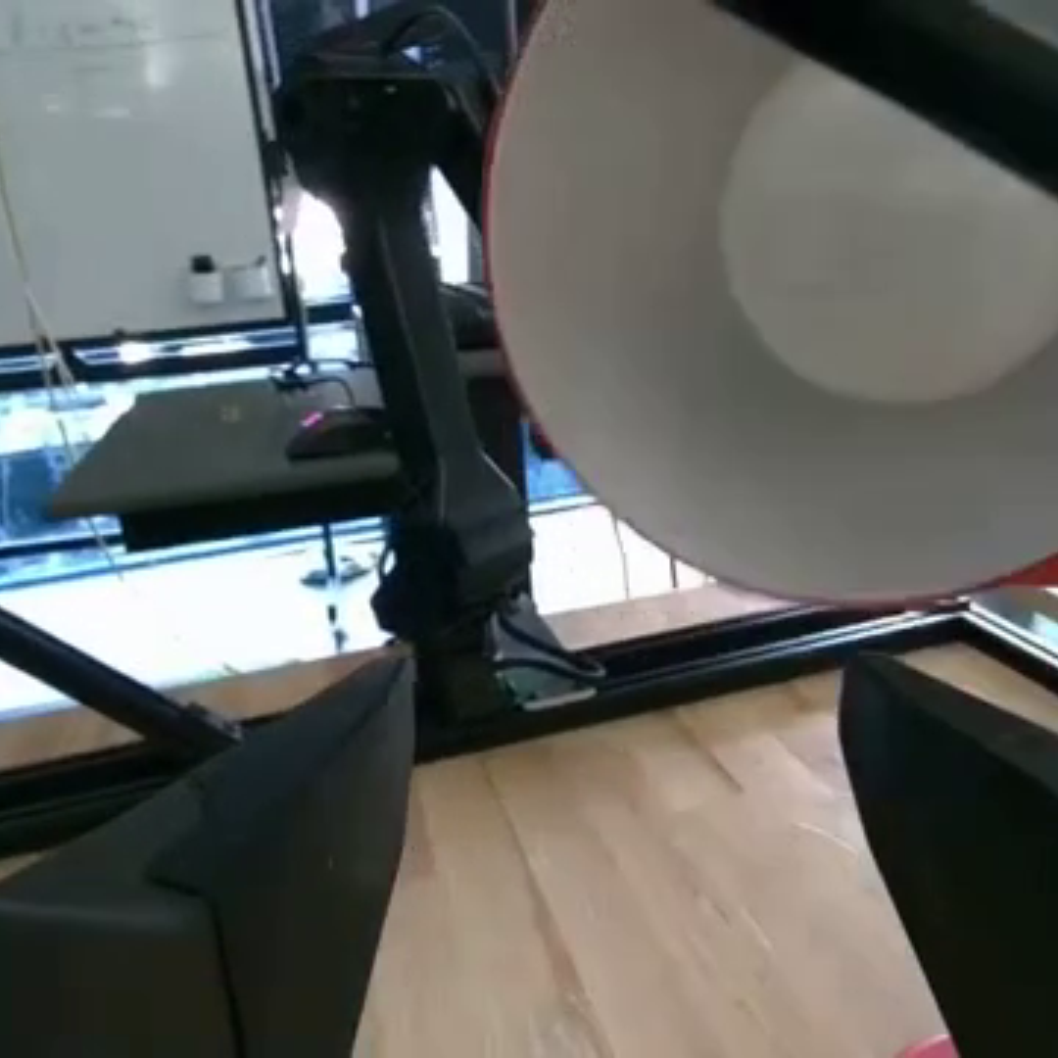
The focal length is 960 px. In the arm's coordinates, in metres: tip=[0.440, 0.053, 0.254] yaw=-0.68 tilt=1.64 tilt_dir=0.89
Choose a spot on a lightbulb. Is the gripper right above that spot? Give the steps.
Lightbulb: at (903, 263)
Going straight down, the gripper lands: below the picture
Offset right in the picture ≈ 0.057 m
Offset up in the picture ≈ 0.076 m
Picture right, in the arm's axes = (cos(yaw), sin(yaw)) = (cos(-0.68), sin(-0.68)) = (0.778, -0.629)
Picture up, in the arm's axes = (-sin(yaw), cos(yaw)) = (0.629, 0.778)
Move = offset right * picture right + offset up * picture up = 0.057 * (0.778, -0.629) + 0.076 * (0.629, 0.778) = (0.092, 0.023) m
New position = tip + move = (0.440, 0.053) + (0.092, 0.023) = (0.532, 0.076) m
Length of the move = sqrt(0.092^2 + 0.023^2) = 0.095 m
Lined up (within 0.02 m)? 0.095 >= 0.02, so no
